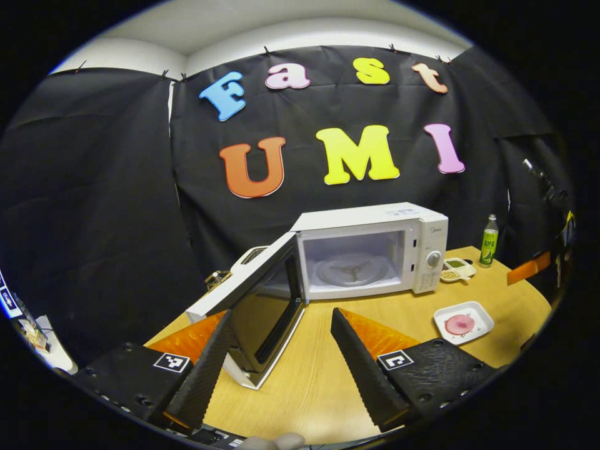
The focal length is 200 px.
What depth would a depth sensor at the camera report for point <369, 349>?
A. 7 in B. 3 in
B

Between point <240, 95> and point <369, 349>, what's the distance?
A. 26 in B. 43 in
B

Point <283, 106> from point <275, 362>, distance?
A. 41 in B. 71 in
A

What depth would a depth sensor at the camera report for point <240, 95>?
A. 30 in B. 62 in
A

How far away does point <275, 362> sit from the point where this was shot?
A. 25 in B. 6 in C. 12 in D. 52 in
C

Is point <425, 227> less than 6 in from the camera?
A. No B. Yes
A

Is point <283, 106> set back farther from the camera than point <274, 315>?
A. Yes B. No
A

